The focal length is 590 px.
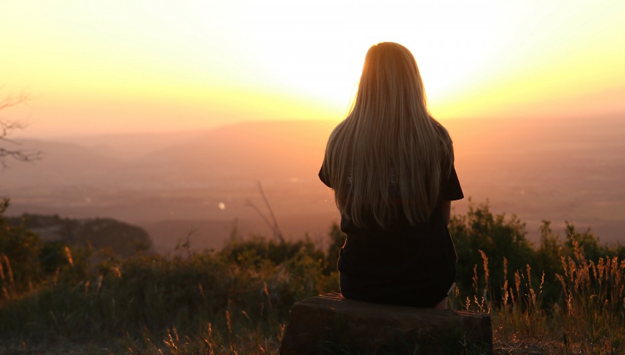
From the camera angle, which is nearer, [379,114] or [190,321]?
[379,114]

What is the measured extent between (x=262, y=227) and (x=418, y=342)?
2469cm

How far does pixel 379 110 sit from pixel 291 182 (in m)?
50.1

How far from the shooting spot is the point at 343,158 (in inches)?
147

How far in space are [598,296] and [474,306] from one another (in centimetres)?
150

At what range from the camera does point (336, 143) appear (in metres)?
3.82

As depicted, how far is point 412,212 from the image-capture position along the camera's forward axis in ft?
11.8

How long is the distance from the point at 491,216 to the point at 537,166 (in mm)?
32315

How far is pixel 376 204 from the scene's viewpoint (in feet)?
11.9

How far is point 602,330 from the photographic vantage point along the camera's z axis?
3.93m

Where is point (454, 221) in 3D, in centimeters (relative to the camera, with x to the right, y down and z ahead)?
(189, 58, 781)

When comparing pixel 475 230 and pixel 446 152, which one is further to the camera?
pixel 475 230

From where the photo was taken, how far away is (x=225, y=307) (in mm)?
6970

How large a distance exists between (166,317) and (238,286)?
35.7 inches

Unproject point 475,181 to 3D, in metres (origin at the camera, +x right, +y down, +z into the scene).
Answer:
(8.79, 0.22, 31.70)

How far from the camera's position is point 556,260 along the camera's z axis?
278 inches

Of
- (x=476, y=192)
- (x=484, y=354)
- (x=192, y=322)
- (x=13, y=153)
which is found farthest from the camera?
(x=476, y=192)

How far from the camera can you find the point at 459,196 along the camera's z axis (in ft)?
12.1

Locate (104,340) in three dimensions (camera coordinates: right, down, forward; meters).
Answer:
(-2.22, 1.74, 6.28)

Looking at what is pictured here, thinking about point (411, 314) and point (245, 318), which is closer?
point (411, 314)

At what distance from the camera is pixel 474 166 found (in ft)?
119

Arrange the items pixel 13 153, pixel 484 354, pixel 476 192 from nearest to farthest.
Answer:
1. pixel 484 354
2. pixel 13 153
3. pixel 476 192

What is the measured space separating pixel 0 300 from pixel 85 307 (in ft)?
5.17
